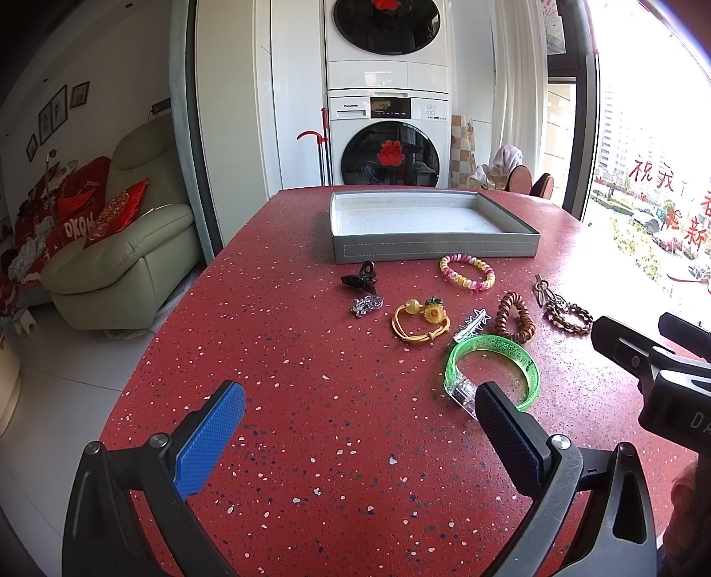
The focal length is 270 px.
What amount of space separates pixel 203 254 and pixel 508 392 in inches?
56.02

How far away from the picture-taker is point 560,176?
1.185 metres

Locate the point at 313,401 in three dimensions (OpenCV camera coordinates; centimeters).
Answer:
(-3.1, 6.7, 17.8)

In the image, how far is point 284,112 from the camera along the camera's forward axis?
3.443ft

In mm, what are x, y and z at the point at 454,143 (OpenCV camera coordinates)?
(503, -845, 1203)

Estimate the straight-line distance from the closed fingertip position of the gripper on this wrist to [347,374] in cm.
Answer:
6.8

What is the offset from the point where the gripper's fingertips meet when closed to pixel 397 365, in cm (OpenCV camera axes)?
(2.9, 1.2, 7.0)

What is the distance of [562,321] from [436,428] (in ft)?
0.578

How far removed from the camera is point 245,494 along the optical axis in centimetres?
12.3

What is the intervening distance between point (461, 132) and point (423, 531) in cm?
155.8

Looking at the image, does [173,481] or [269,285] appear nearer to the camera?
[173,481]

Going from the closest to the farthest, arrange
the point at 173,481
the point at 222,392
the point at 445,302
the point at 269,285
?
the point at 173,481 → the point at 222,392 → the point at 445,302 → the point at 269,285

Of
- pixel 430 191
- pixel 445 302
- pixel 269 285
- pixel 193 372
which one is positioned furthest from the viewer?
pixel 430 191

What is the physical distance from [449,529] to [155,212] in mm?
1250

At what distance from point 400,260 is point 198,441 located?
0.964ft

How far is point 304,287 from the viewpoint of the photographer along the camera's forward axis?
0.288 m

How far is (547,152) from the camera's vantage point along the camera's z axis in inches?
43.55

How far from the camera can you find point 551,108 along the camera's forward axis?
860mm

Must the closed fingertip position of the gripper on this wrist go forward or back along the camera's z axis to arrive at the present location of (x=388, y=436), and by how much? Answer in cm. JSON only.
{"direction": "forward", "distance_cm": 2.5}

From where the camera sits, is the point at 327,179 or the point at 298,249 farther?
the point at 327,179

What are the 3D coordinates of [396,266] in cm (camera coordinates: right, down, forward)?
(4.3, -4.3, 31.5)

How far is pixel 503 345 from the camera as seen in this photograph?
0.196 meters

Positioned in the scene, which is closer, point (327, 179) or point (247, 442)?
point (247, 442)

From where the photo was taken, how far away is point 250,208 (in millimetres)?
1050

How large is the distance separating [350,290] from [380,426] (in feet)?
0.500

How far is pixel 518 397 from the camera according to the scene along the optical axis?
16.8cm

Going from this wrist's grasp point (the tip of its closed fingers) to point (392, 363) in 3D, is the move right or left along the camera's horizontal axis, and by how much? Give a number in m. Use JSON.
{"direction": "right", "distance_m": 0.025}
